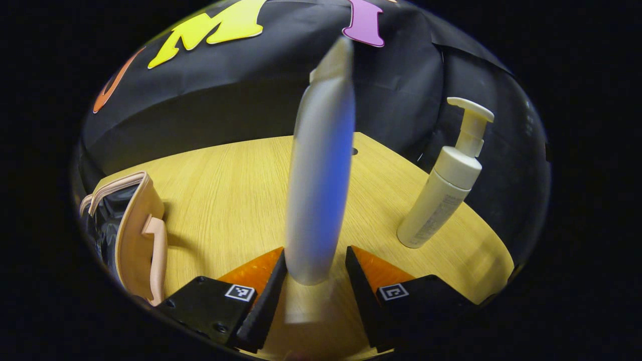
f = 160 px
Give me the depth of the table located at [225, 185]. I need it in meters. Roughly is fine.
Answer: Approximately 0.22 meters.
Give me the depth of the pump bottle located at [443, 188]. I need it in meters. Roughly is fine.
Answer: Approximately 0.10 meters.
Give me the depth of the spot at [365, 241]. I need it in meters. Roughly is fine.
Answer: Approximately 0.16 meters.
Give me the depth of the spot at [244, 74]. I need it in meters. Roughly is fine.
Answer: Approximately 0.24 meters.
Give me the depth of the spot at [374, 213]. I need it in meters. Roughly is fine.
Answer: Approximately 0.19 meters.
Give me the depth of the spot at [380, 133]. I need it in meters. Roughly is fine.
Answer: Approximately 0.47 meters.
